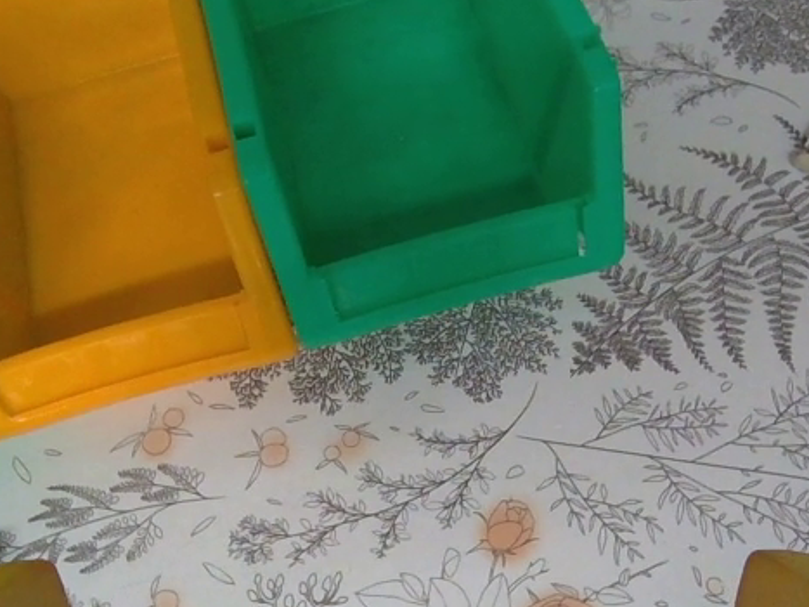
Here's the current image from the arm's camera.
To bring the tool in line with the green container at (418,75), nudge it right.
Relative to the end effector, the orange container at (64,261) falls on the left.
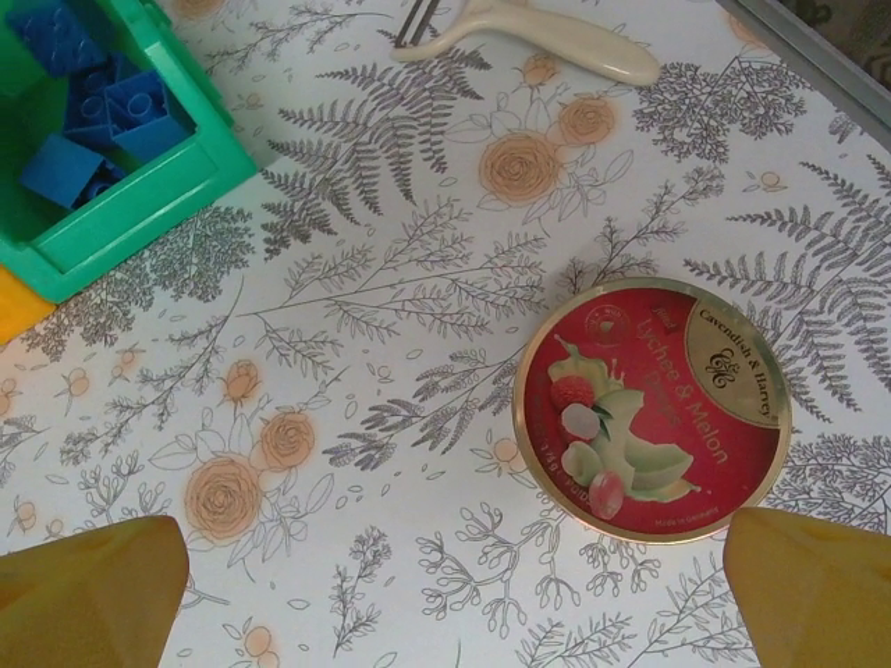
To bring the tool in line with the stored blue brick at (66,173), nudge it left.
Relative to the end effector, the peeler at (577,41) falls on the right.
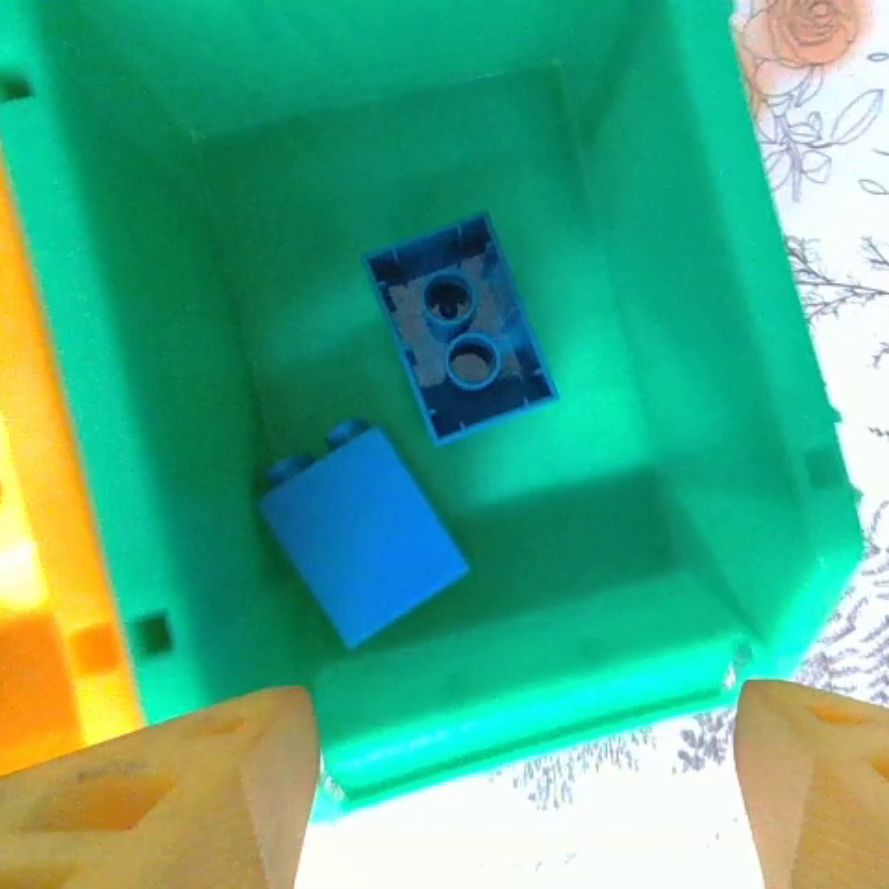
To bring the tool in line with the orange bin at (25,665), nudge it left.
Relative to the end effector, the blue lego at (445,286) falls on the left.
